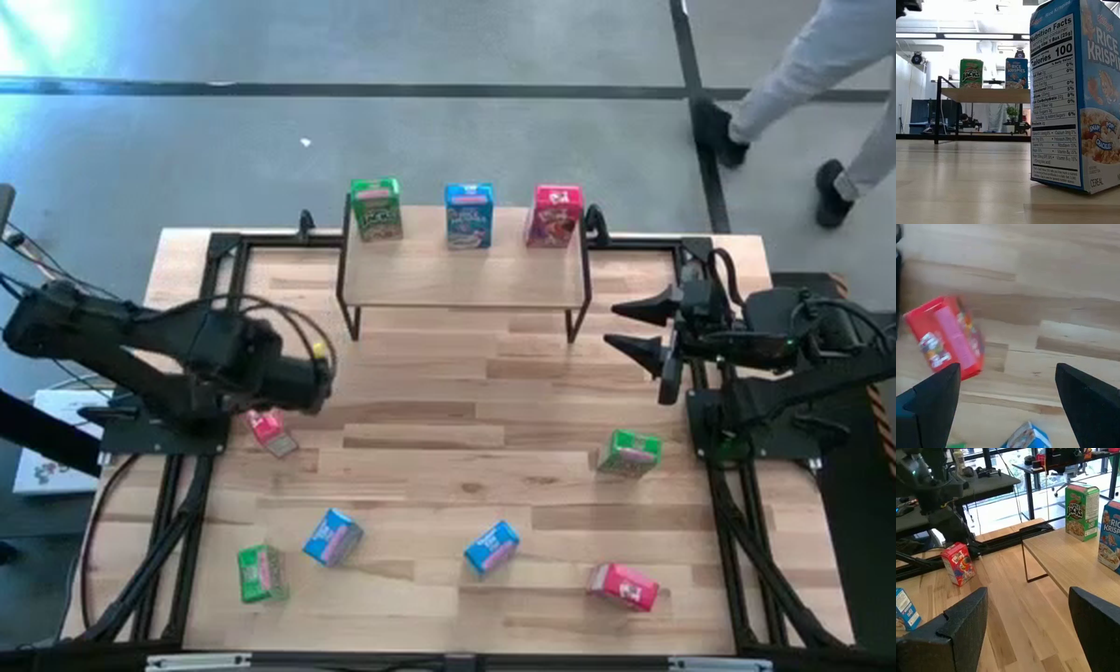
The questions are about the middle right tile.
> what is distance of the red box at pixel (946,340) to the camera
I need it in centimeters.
16.7 cm from the camera.
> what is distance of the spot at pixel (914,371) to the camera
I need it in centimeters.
29.8 cm from the camera.
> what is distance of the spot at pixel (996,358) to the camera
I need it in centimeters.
30.5 cm from the camera.
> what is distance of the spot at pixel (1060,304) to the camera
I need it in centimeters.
29.6 cm from the camera.
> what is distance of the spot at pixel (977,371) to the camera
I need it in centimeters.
17.7 cm from the camera.
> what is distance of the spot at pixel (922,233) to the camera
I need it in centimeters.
26.1 cm from the camera.
